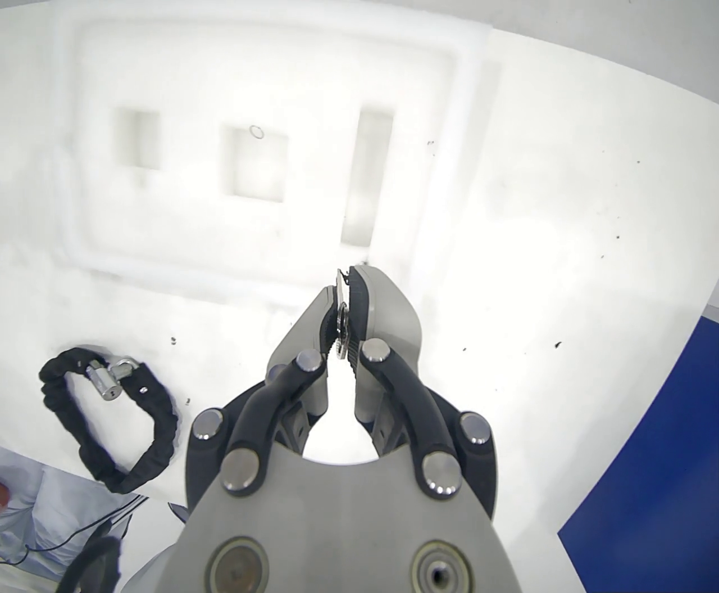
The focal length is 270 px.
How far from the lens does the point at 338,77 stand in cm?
18.0

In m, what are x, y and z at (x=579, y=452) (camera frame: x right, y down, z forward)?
(0.283, 0.212, 0.302)

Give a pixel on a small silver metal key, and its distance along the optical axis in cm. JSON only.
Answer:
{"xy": [342, 331], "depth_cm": 11.3}

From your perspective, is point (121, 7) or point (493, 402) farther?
point (493, 402)

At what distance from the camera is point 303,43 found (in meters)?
0.172

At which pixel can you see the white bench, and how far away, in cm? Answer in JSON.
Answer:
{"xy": [561, 252], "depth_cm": 23.5}

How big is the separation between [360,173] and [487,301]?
169 millimetres

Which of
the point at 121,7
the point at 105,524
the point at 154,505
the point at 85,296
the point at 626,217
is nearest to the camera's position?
the point at 121,7

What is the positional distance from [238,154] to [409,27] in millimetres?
147

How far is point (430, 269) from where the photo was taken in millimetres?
245

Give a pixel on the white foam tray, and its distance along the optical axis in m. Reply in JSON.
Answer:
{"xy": [270, 238], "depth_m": 0.219}

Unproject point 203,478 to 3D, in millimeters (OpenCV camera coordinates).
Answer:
(-35, 47, 60)

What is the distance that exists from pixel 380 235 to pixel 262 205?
0.319 feet

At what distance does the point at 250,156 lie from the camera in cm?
20.3

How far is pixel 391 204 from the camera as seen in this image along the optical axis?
208 mm

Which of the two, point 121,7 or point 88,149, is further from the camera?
point 88,149

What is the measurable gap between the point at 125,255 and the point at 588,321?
0.436 m

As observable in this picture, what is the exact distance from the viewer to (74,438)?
0.347 metres

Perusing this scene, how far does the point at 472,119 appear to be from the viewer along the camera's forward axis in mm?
207

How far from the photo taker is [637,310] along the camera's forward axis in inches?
9.62
